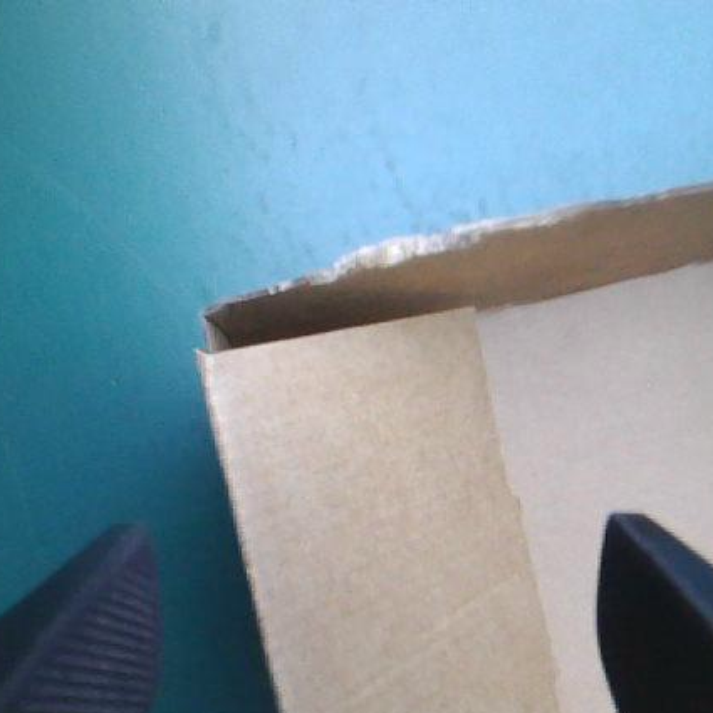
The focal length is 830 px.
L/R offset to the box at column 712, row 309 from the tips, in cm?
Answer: Right 11.9 cm
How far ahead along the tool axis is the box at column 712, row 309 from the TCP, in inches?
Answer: 7.0 in
